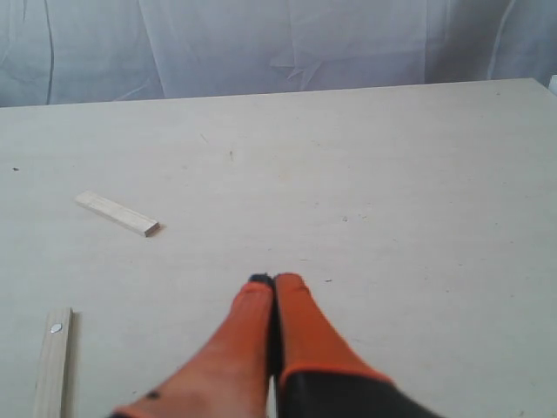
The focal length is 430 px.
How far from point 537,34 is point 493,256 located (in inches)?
19.81

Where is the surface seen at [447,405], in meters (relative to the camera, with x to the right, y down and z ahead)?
(0.103, 0.129, 0.263)

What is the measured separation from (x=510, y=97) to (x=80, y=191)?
576mm

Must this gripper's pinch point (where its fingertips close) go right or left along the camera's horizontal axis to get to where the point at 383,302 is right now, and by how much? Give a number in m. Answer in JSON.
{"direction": "right", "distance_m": 0.081}

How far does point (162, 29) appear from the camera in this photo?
0.74m

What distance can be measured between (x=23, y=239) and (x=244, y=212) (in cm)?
21.5

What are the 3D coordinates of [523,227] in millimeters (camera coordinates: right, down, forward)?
(220, 32, 386)

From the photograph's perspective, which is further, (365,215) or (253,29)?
(253,29)

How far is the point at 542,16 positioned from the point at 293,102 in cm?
41.2

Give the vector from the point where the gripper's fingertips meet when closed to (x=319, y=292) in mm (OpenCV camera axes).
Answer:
(34, 48, 220)

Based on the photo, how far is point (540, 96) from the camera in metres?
0.60

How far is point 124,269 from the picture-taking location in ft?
1.24

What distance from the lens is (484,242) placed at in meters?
0.37

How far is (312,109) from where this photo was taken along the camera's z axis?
2.028 feet

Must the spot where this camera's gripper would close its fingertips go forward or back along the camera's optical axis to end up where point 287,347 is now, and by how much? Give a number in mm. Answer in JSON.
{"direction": "back", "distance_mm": 37}

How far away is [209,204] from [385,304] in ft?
0.68

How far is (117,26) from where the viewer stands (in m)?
0.74

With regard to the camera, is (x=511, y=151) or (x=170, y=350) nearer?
(x=170, y=350)

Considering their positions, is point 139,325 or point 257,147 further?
point 257,147

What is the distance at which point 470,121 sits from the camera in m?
0.55

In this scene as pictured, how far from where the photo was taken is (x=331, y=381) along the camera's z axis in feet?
0.23

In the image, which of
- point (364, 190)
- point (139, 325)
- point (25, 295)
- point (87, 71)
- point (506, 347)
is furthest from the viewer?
point (87, 71)

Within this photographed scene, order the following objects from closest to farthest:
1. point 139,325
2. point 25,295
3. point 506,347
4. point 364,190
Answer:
1. point 506,347
2. point 139,325
3. point 25,295
4. point 364,190

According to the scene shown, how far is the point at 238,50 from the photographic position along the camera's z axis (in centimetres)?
74.4

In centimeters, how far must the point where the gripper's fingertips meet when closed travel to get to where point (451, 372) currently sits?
21.3

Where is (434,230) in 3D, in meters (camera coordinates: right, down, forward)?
(0.143, 0.035, 0.391)

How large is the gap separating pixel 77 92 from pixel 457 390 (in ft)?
2.65
